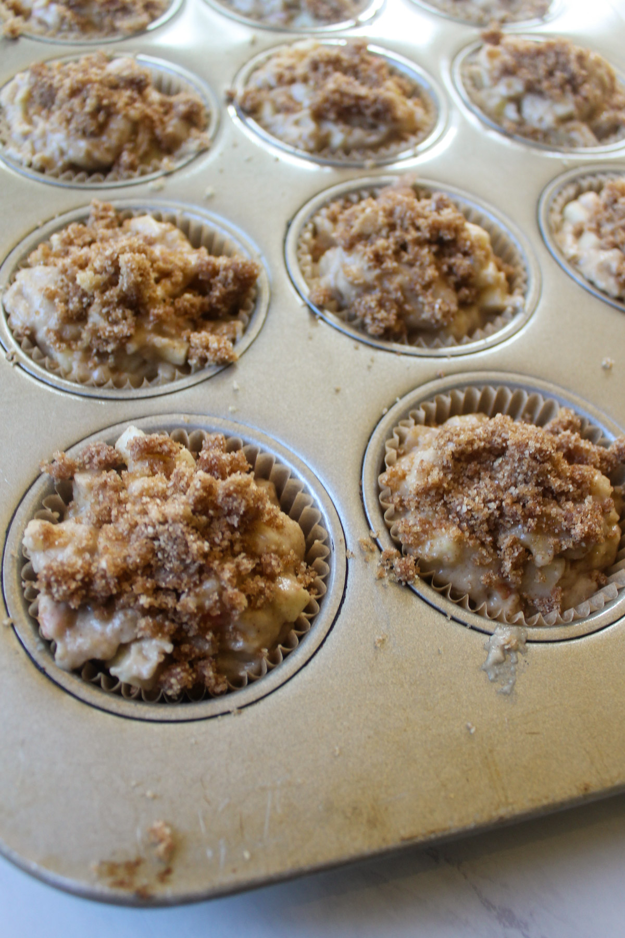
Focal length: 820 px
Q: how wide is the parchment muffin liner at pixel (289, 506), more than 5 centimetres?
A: Yes.
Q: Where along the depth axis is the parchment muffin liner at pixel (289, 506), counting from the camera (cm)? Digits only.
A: 18.2
